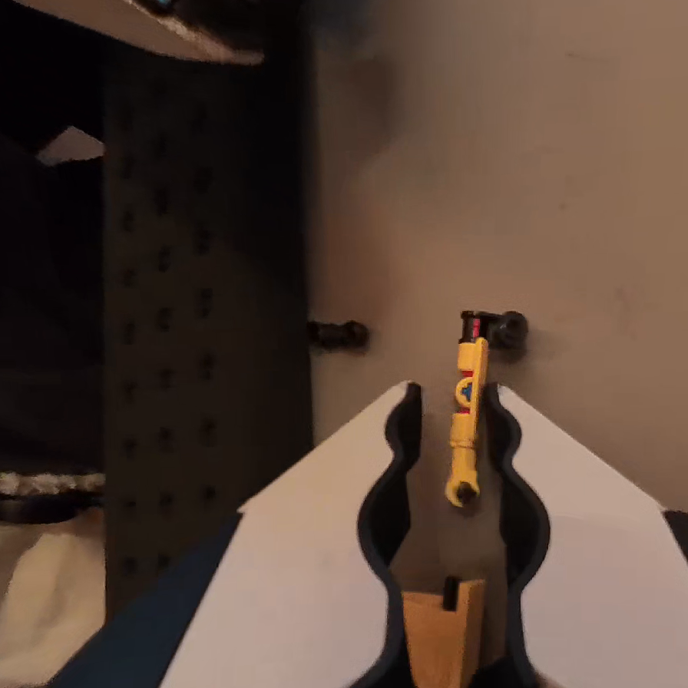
[request] the depth at the point at <159, 68>? Tell me briefly.
[reply] The point at <159, 68> sits 26.5 cm from the camera.
[request] Of the two, the point at <580, 274> and the point at <211, 69>, which is closest to the camera? Answer in a sentence.
[reply] Of the point at <580, 274> and the point at <211, 69>, nearest the camera position is the point at <580, 274>.
[request] Less than 10 cm between the lens and the point at <25, 586>?
[reply] nope
